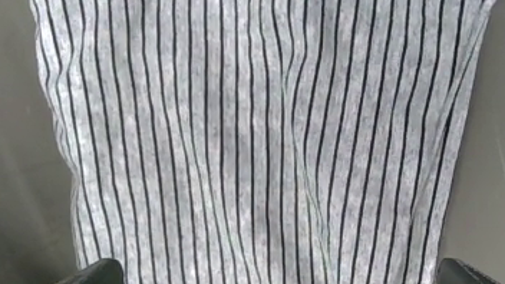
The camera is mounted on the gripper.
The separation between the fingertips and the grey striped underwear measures 0.105 m.
